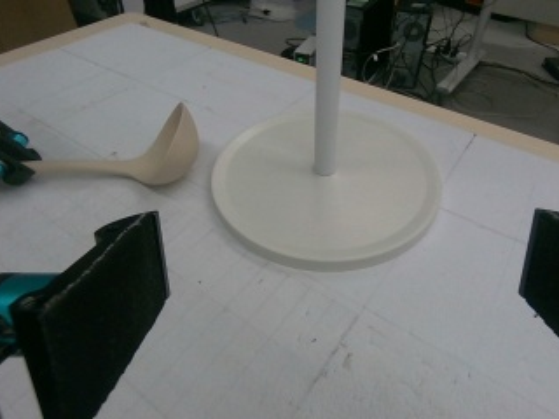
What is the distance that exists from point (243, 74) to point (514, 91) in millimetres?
1724

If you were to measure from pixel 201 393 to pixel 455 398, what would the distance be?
15.0 centimetres

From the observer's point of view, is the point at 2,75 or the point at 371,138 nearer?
the point at 371,138

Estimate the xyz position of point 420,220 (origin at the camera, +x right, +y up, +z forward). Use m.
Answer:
(0.114, -0.009, 0.300)

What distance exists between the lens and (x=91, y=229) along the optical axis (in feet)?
1.068

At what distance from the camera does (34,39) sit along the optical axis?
1785mm

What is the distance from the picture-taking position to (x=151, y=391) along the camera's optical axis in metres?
0.231

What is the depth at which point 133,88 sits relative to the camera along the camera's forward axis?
498 millimetres

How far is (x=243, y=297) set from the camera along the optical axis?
0.273 metres

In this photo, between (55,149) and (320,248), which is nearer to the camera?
(320,248)

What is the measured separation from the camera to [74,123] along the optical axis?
17.51 inches

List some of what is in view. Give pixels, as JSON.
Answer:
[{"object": "ladle", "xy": [154, 152]}]

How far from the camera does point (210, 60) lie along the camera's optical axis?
0.550 metres

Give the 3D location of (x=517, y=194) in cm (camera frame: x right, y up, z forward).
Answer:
(21.8, 1.4, 33.3)

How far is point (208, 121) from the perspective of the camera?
0.437 meters

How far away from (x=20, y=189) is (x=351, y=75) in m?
1.614

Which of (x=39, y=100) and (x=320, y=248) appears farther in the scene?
(x=39, y=100)

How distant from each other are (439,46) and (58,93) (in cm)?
203.6
